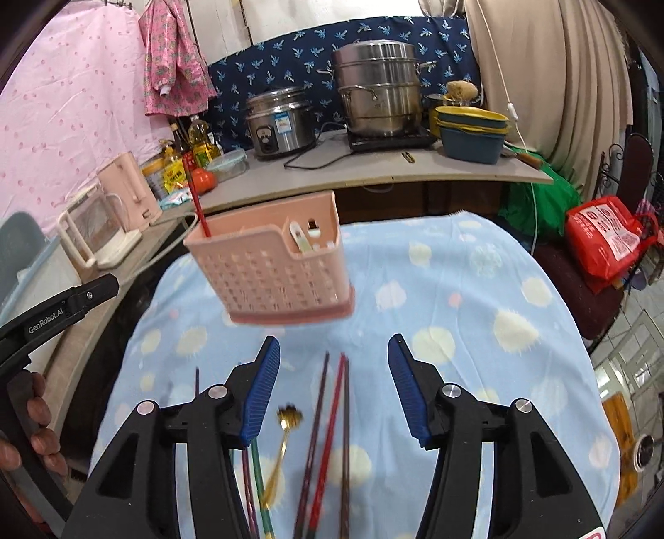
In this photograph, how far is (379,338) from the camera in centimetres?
29.2

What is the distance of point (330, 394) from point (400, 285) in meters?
0.176

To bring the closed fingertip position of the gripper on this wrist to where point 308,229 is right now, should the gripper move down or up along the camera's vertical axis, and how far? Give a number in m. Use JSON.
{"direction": "up", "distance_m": 0.098}

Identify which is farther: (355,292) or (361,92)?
(361,92)

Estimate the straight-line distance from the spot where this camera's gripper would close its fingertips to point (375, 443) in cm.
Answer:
15.0

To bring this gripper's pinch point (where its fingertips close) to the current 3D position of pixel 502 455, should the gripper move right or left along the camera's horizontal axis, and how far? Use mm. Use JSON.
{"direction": "right", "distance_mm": 52}

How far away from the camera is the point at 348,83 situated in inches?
23.89

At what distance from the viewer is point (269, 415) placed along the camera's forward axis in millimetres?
249

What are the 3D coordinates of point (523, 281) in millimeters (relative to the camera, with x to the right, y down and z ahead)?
(268, 3, 292)

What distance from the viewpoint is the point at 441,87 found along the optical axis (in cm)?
75.8

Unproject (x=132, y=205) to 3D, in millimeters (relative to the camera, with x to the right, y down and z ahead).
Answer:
(-574, -211, 545)

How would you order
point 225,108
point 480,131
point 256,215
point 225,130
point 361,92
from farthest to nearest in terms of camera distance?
point 225,130
point 225,108
point 361,92
point 480,131
point 256,215

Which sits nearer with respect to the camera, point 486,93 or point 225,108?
point 486,93

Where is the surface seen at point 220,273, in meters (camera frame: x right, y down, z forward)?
(-0.141, -0.007, 0.298)

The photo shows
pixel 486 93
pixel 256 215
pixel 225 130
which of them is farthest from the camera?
pixel 225 130

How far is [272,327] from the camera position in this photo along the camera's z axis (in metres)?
0.340

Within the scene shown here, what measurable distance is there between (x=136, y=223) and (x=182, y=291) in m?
0.372

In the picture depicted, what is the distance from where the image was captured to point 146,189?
1.791ft

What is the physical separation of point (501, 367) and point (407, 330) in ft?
0.402

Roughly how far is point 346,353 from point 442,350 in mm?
110

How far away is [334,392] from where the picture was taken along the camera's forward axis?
25.8 cm

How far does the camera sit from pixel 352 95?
62.5cm

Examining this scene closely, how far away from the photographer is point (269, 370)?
0.100 meters

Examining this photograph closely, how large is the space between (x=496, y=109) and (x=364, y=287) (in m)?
0.967

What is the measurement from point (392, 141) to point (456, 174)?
0.250m

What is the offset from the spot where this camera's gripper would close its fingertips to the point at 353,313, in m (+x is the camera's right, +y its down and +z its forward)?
(0.024, 0.008, 0.202)
